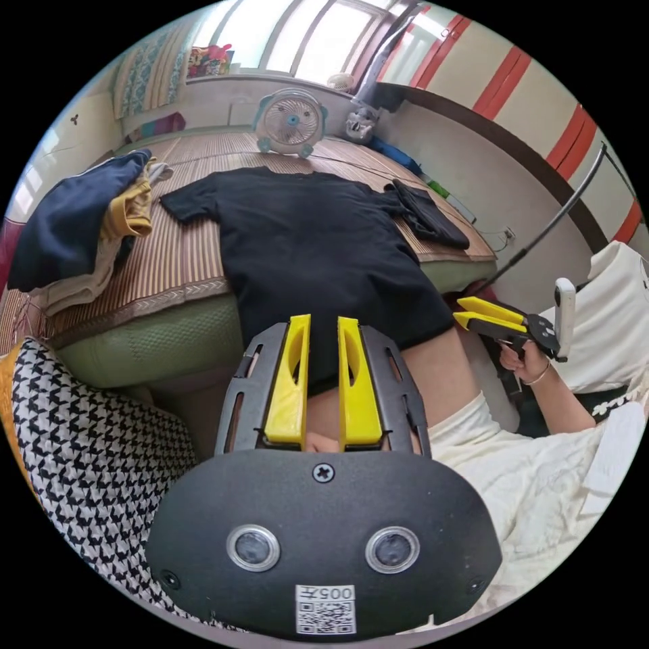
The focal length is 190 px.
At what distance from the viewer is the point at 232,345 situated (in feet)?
1.113

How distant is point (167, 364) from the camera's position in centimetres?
27.2

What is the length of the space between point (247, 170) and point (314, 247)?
0.418 metres

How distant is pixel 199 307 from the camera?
288 millimetres

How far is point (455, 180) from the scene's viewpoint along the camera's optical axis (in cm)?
115.0

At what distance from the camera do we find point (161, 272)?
10.73 inches

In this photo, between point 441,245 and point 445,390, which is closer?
point 445,390

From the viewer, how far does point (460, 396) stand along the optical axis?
29.2 cm

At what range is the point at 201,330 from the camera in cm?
29.2

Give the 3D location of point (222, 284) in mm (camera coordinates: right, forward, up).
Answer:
(-187, 307, 78)

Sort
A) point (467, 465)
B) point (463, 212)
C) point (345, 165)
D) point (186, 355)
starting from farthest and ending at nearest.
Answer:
point (463, 212), point (345, 165), point (186, 355), point (467, 465)

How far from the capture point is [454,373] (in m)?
0.305

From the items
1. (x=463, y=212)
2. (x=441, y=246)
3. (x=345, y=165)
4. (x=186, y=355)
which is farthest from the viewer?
(x=463, y=212)

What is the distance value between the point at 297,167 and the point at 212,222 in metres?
0.538

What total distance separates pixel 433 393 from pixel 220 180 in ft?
2.445

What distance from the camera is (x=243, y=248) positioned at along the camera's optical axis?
12.24 inches

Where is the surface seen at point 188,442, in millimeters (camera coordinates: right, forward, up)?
(-487, 494, -407)

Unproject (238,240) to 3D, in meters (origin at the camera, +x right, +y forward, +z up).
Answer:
(-0.167, 0.317, 0.166)

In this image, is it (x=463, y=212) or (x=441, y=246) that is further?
(x=463, y=212)

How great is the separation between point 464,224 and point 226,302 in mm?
1463

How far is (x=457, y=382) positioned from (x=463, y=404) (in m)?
0.045

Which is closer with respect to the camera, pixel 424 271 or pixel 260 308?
pixel 260 308

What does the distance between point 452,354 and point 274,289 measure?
34.2 cm
